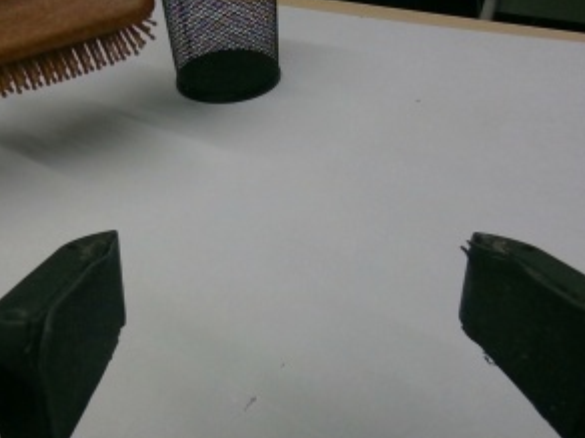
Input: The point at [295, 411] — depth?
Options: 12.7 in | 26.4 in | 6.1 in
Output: 6.1 in
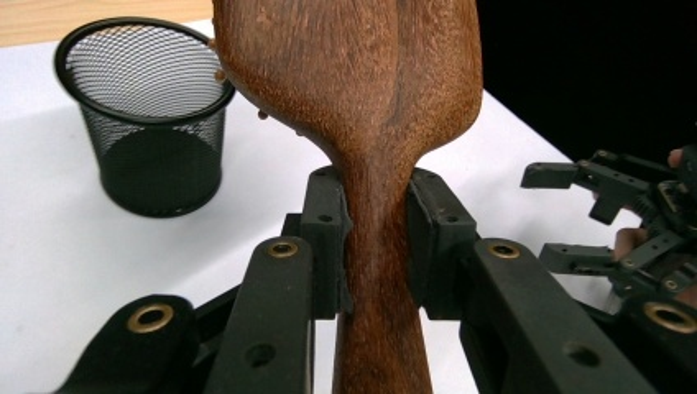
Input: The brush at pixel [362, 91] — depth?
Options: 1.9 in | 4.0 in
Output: 4.0 in
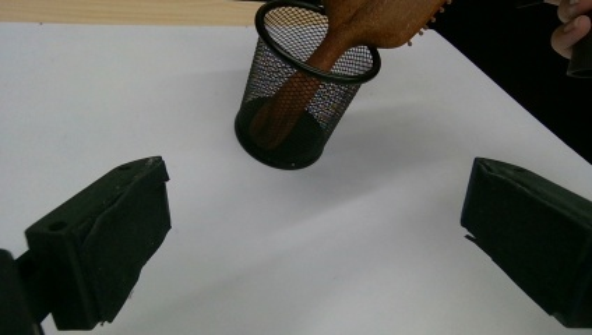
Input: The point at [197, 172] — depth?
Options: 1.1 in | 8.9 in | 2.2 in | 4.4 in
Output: 8.9 in
